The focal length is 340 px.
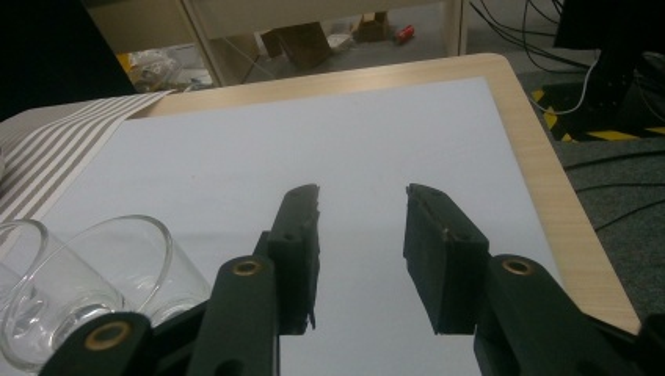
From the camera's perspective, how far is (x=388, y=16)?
2.23 m

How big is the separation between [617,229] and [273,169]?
1024 mm

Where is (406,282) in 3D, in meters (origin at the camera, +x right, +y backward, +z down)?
(0.046, -0.210, 0.058)

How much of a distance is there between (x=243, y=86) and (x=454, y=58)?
0.29m

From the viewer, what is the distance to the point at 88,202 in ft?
1.10

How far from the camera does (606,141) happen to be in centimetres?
113.3

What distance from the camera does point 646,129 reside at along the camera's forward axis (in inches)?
44.77

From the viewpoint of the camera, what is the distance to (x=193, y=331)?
2.61 inches

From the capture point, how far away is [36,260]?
16.1 centimetres

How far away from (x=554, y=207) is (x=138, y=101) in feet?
1.85

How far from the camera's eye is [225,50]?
1.82 meters

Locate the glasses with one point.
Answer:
(118, 267)

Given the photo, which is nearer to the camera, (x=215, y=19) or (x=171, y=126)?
(x=171, y=126)

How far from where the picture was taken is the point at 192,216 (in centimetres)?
29.0

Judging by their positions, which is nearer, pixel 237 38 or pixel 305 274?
pixel 305 274

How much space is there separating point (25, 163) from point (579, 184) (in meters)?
1.29

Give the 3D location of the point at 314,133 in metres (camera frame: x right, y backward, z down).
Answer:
(-0.018, -0.337, -0.054)
